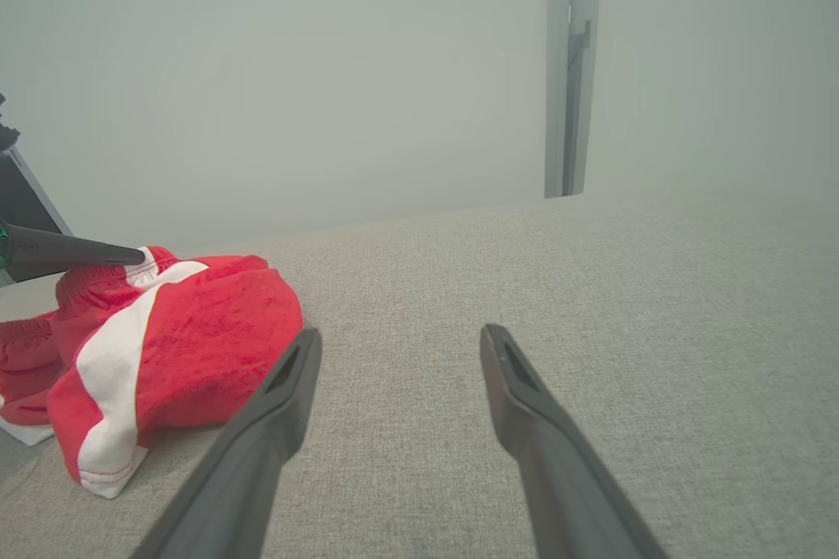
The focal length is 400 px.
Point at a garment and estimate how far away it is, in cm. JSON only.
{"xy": [166, 334], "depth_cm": 19.3}
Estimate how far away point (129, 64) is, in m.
0.607
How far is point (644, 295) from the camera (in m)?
0.242
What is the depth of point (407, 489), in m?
0.171
